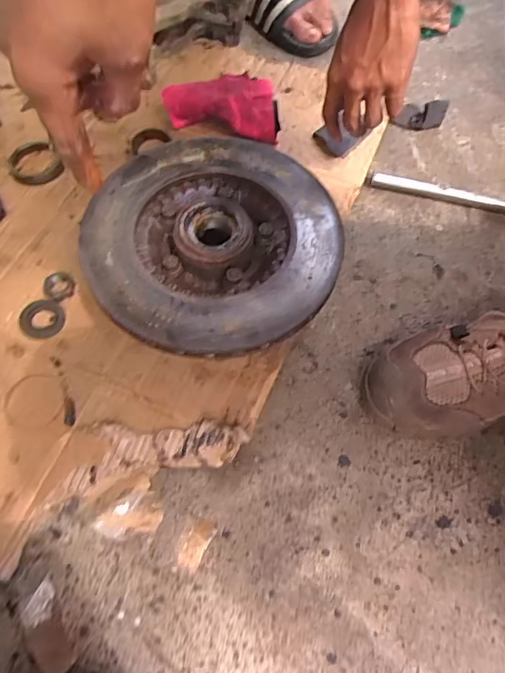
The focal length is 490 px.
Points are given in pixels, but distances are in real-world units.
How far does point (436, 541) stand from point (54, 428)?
36.2cm

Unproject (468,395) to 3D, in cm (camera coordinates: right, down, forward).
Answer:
(19.1, 5.2, 43.5)

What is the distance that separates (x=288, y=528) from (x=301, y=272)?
23.0cm

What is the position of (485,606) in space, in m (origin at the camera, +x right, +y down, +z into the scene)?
(0.195, 0.226, 0.412)

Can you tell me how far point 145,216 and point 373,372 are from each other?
272 millimetres

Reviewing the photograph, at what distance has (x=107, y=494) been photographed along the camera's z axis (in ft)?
1.448

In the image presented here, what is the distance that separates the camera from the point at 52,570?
41.4cm

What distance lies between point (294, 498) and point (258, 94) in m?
0.467

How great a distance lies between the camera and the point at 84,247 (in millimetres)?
460

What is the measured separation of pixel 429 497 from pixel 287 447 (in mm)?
136

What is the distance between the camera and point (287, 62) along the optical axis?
0.695 meters

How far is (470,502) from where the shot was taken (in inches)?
17.71

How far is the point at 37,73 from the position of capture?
0.828 feet

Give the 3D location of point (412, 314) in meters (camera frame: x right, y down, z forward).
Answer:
(0.175, -0.024, 0.539)

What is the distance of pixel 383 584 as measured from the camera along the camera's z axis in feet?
1.367

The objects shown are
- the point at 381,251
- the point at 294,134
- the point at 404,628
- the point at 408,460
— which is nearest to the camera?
the point at 404,628

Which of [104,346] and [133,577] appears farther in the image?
[104,346]

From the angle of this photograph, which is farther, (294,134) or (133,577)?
(294,134)

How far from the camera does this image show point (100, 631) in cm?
39.6

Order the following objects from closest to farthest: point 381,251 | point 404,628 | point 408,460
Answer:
point 404,628, point 408,460, point 381,251

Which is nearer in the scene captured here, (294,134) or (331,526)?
(331,526)

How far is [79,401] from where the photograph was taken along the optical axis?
47.6cm

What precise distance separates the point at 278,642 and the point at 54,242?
0.457 meters
